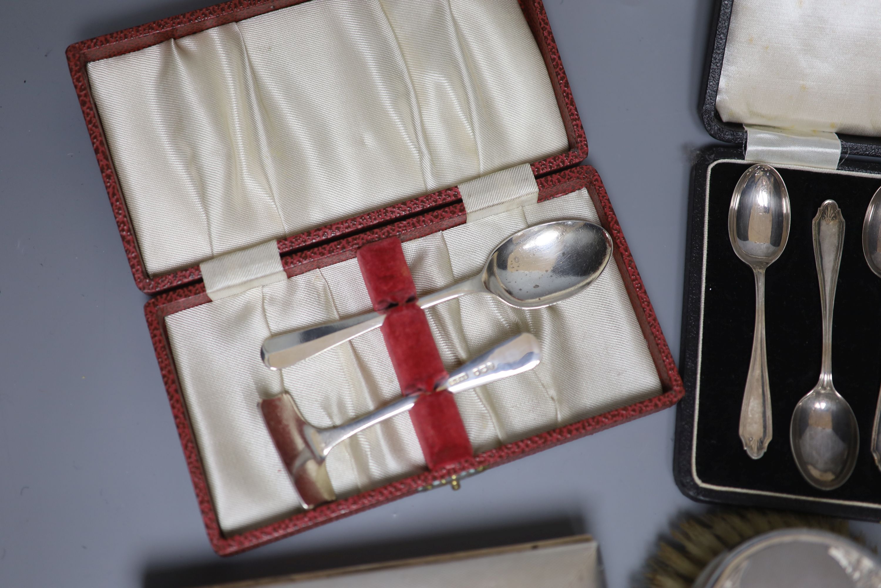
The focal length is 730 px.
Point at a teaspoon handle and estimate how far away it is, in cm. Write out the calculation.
Pixel: (757, 383)
Opposite edges: (755, 457), (760, 269)
Apparent size = √((760 − 755)² + (457 − 269)²) = 188 px
Real size ≈ 7.0 cm
Depth = focal length × real size / apparent size = 730 × 7.0 / 188 = 27.2 cm
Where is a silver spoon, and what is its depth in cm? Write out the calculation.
Pixel: (503, 279)
Opposite edges: (262, 358), (609, 242)
Apparent size = √((609 − 262)² + (358 − 242)²) = 366 px
Real size ≈ 13.3 cm
Depth = focal length × real size / apparent size = 730 × 13.3 / 366 = 26.5 cm
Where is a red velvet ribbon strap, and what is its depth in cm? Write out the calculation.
Pixel: (414, 352)
Opposite edges: (375, 242), (451, 463)
Apparent size = √((451 − 375)² + (463 − 242)²) = 234 px
Real size ≈ 8.1 cm
Depth = focal length × real size / apparent size = 730 × 8.1 / 234 = 25.3 cm
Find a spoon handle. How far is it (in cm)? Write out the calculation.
Pixel: (344, 330)
Opposite edges: (263, 358), (482, 282)
Apparent size = √((482 − 263)² + (358 − 282)²) = 232 px
Real size ≈ 8.1 cm
Depth = focal length × real size / apparent size = 730 × 8.1 / 232 = 25.5 cm
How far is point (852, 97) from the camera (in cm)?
28.6
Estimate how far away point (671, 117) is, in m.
0.299
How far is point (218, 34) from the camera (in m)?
0.267
